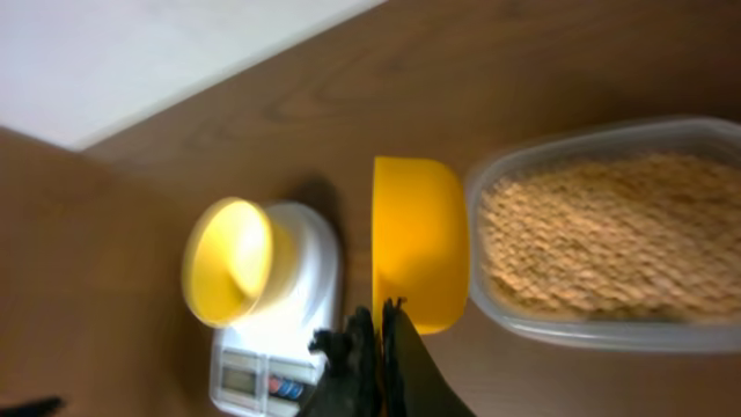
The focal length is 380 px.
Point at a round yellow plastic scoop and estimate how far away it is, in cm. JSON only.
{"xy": [420, 224], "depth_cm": 11.4}
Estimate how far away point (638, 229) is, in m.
0.22
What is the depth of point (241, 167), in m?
0.53
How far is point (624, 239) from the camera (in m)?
0.22
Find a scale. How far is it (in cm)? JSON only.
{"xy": [266, 370], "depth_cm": 37.5}
